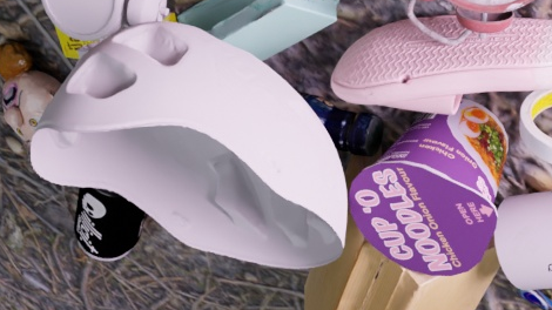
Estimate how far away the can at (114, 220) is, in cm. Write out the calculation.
Endpoints: (107, 191), (107, 261)
Actual size ≈ 8.0 cm
Size in pixels = 261 - 191 = 70 px
Focal length ≈ 1080 px
Depth = focal length × actual size / size in pixels = 1080 × 8.0 / 70 = 123.4 cm
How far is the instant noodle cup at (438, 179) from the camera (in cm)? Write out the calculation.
Endpoints: (428, 116), (428, 275)
Actual size ≈ 13.8 cm
Size in pixels = 275 - 116 = 159 px
Depth = focal length × actual size / size in pixels = 1080 × 13.8 / 159 = 93.7 cm
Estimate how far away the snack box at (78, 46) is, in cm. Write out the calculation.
Endpoints: (55, 36), (177, 20)
Actual size ≈ 12.8 cm
Size in pixels = √((177 - 55)² + (36 - 20)²) = 123 px
Depth = focal length × actual size / size in pixels = 1080 × 12.8 / 123 = 112.4 cm
